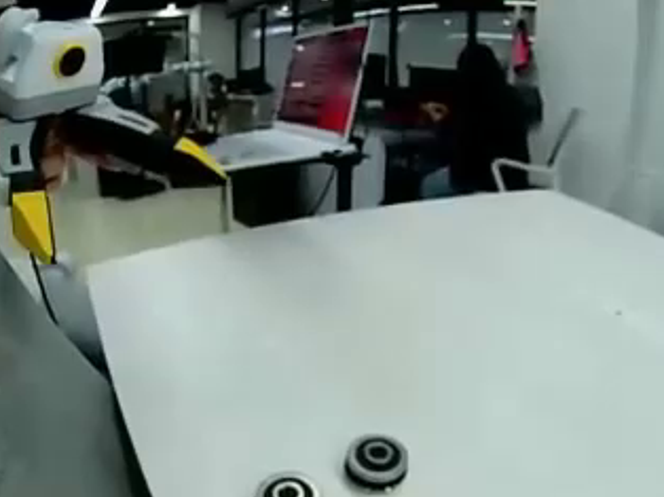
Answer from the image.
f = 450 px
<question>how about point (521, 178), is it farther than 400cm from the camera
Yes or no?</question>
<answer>No</answer>
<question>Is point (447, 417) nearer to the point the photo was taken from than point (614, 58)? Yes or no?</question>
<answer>Yes</answer>
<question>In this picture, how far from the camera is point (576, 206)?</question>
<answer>Roughly 108.7cm</answer>
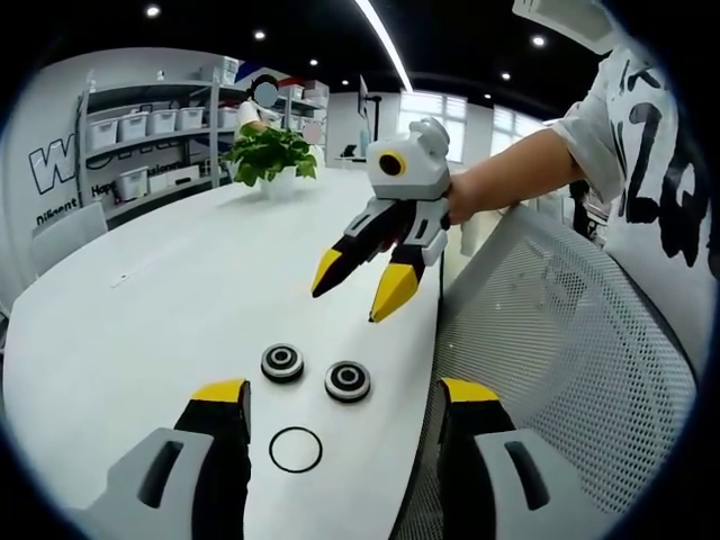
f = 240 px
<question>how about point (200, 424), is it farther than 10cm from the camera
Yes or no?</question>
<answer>No</answer>
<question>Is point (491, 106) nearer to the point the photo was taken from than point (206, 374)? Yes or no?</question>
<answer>No</answer>
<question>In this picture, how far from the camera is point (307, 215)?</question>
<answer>Roughly 66.8cm</answer>
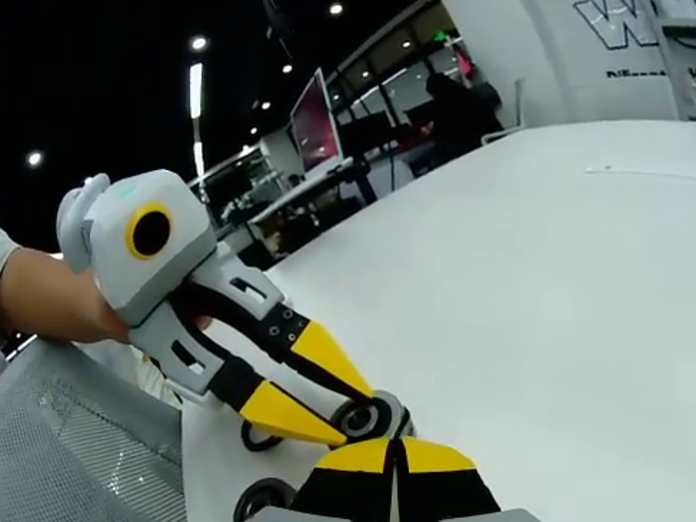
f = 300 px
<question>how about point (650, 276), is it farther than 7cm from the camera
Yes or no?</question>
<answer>Yes</answer>
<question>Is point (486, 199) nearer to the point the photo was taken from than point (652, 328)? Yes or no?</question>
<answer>No</answer>
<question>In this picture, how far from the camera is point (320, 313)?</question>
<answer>Roughly 30.5cm</answer>
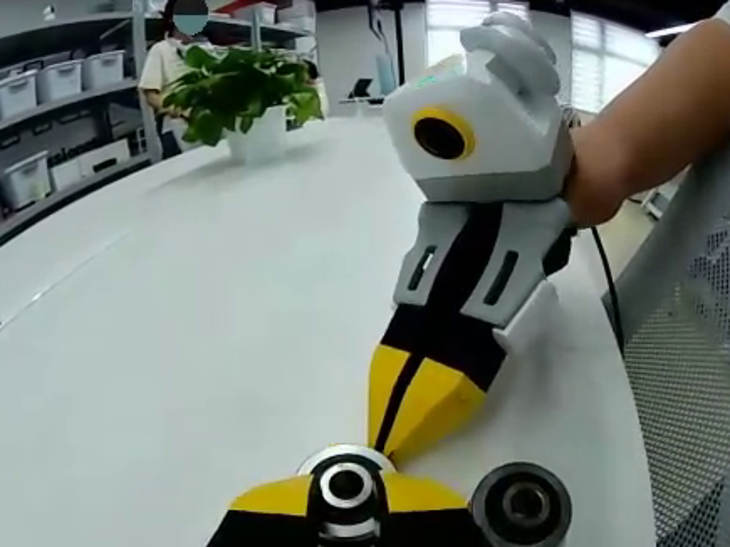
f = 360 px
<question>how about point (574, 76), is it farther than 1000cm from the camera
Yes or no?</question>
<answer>No</answer>
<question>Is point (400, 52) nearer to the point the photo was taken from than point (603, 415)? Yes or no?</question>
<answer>No</answer>
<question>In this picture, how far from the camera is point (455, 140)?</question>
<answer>Roughly 13.5cm</answer>
